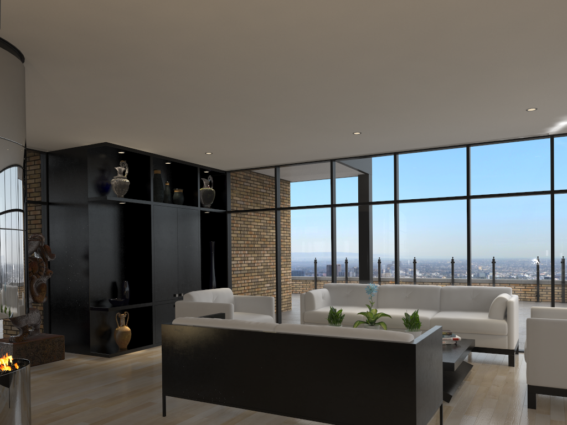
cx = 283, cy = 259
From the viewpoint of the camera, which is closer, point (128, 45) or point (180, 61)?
point (128, 45)

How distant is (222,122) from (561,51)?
3.22 m

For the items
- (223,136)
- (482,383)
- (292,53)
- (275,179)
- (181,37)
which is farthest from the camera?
(275,179)

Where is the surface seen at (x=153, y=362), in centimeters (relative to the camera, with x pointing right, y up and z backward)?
(-158, -125, -590)

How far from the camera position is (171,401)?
434cm

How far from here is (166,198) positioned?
736 centimetres

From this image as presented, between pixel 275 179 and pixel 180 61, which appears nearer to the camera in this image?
pixel 180 61

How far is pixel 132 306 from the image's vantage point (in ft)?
21.5

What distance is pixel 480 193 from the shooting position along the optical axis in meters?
6.51

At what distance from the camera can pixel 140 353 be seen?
6443 mm

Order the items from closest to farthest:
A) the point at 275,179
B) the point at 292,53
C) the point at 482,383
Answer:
the point at 292,53, the point at 482,383, the point at 275,179

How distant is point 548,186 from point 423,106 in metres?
2.41

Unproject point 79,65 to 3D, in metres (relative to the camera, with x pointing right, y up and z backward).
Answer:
(-1.54, 1.46, -3.68)

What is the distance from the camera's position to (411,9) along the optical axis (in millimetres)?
2883

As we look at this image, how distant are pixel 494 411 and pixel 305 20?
129 inches

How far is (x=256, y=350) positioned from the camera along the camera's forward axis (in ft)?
11.5

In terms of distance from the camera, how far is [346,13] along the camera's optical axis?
9.58 ft

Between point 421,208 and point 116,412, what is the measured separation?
4801 mm

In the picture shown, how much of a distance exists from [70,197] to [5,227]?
3.50 meters

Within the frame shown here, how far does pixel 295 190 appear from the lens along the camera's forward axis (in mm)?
7843

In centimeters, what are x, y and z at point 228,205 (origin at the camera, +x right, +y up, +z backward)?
(-94, 93, -847)

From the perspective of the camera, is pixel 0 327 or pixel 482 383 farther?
pixel 0 327

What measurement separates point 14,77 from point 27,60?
0.34m
